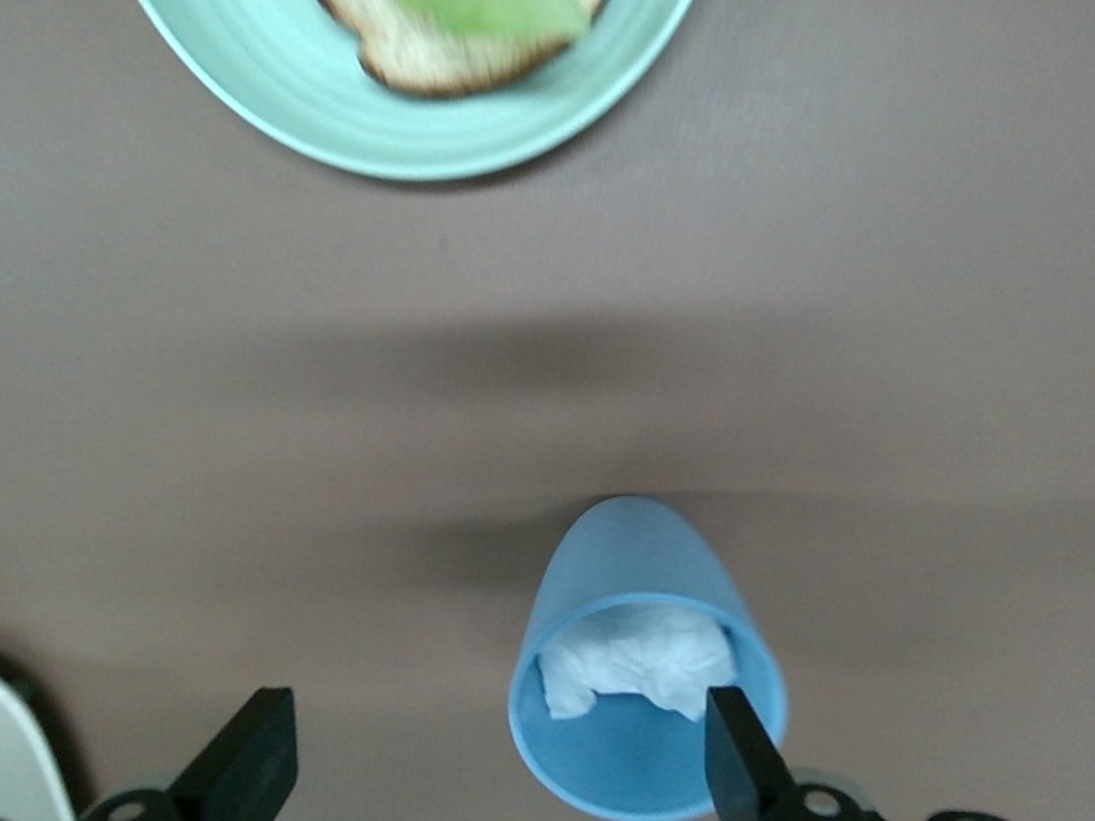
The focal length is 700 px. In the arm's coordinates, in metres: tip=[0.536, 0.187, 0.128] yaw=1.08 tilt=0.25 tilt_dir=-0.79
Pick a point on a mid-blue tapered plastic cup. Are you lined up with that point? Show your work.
Mid-blue tapered plastic cup: pixel (626, 762)
Going straight down, the gripper lands at: (545, 483)
Gap right in the image ~ 0.032 m
Gap up in the image ~ -0.064 m
Image right, in the arm's axes = (cos(yaw), sin(yaw)) = (cos(1.08), sin(1.08)) = (0.471, 0.882)
Image up, in the arm's axes = (-sin(yaw), cos(yaw)) = (-0.882, 0.471)
Move = gap right * image right + gap up * image up = 0.032 * (0.471, 0.882) + (-0.064) * (-0.882, 0.471) = (0.072, -0.002) m
Goal = tip + move = (0.536, 0.187) + (0.072, -0.002) = (0.608, 0.185) m
Length of the move = sqrt(0.072**2 + (-0.002)**2) = 0.072 m
Lined up (within 0.02 m)? 0.072 >= 0.02, so no
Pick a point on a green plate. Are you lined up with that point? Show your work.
Green plate: pixel (275, 58)
Going straight down, the gripper lands at: (545, 483)
Gap right in the image ~ -0.090 m
Gap up in the image ~ 0.162 m
Image right, in the arm's axes = (cos(yaw), sin(yaw)) = (cos(1.08), sin(1.08)) = (0.471, 0.882)
Image up, in the arm's axes = (-sin(yaw), cos(yaw)) = (-0.882, 0.471)
Move = gap right * image right + gap up * image up = -0.090 * (0.471, 0.882) + 0.162 * (-0.882, 0.471) = (-0.185, -0.003) m
Goal = tip + move = (0.536, 0.187) + (-0.185, -0.003) = (0.351, 0.184) m
Length of the move = sqrt((-0.185)**2 + (-0.003)**2) = 0.185 m
Lined up (within 0.02 m)? 0.185 >= 0.02, so no
